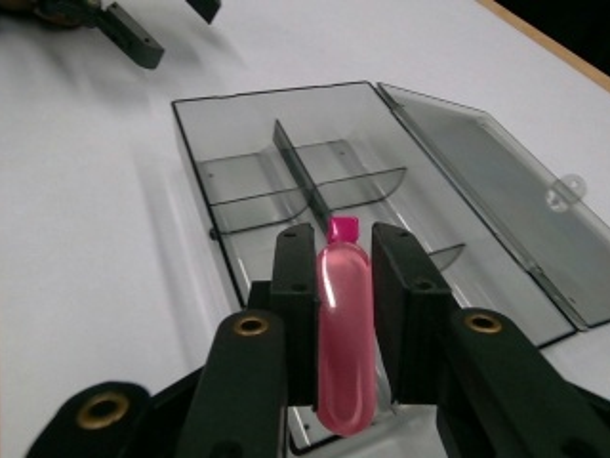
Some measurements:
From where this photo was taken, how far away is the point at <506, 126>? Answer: about 0.333 m
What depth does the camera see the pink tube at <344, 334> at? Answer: about 0.083 m
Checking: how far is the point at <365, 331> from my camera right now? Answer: about 0.084 m
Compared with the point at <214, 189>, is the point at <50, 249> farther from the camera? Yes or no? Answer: no
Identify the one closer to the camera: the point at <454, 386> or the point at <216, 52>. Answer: the point at <454, 386>
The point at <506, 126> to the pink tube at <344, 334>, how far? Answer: about 0.312 m
